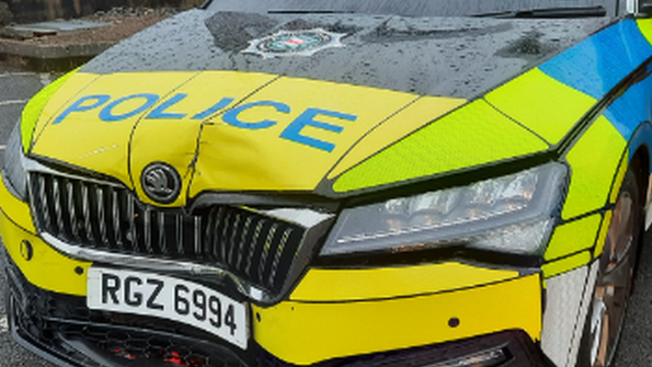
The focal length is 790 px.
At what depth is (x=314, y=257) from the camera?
1.76 meters

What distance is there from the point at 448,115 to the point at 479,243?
35 cm

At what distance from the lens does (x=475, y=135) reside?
1877 millimetres

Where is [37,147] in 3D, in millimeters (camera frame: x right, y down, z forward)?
(-787, -98, 2183)

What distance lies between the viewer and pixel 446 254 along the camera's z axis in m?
1.76

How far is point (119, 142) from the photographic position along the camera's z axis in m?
1.99

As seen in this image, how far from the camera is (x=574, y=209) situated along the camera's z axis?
6.12ft

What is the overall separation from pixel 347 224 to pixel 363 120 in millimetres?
293

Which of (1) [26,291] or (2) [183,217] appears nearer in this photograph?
(2) [183,217]

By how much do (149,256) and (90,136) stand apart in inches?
14.0

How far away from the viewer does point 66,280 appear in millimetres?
2129

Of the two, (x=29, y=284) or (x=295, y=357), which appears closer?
(x=295, y=357)

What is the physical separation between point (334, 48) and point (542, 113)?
0.71 m

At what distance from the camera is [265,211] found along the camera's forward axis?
1821mm

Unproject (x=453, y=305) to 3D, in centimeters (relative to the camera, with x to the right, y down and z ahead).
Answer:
(28, 27, 175)

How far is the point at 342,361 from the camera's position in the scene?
1.81 m

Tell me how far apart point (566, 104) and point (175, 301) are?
1.12 meters

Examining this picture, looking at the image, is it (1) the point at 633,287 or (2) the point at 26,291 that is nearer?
(2) the point at 26,291

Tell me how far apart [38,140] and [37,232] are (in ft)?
0.83

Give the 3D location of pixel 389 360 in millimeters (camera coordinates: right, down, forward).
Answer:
(145, 404, 1804)

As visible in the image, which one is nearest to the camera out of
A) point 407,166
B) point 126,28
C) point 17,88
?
point 407,166

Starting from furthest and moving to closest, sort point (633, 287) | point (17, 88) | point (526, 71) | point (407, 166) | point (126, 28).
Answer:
1. point (126, 28)
2. point (17, 88)
3. point (633, 287)
4. point (526, 71)
5. point (407, 166)

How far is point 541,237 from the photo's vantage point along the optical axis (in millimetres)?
1783
